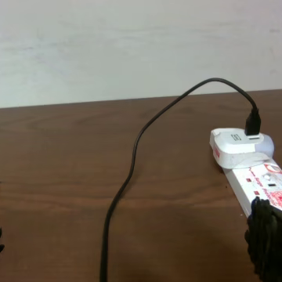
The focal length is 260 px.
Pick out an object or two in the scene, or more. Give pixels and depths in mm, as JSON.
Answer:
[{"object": "pale wall", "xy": [102, 47], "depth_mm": 551}]

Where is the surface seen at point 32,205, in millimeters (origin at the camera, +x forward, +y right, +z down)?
(331, -147, 87)

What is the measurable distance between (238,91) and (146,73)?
20.8 centimetres

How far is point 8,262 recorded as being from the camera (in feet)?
0.852

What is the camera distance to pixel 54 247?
27.4 centimetres

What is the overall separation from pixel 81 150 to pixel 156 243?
22.2 centimetres

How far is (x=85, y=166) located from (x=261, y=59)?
453mm

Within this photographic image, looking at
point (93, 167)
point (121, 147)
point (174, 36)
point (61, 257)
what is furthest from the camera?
point (174, 36)

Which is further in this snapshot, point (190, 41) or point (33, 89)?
point (33, 89)

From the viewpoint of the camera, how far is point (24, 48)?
0.542 m

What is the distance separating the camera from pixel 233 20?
539 mm

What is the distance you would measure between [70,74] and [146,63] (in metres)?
0.176

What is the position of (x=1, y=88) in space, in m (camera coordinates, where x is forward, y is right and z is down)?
(0.586, -0.340, -0.129)

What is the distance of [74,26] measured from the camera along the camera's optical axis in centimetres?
52.6

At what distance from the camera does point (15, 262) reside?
0.854 feet

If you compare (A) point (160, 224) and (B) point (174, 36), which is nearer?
(A) point (160, 224)

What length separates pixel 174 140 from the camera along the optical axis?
452 millimetres

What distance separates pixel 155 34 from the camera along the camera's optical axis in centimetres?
54.3
